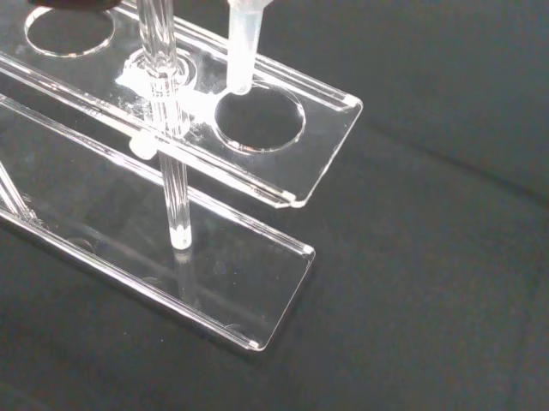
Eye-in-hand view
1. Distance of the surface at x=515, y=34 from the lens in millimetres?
620
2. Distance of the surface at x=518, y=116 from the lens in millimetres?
546
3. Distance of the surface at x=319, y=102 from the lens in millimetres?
271
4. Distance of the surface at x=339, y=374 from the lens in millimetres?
382
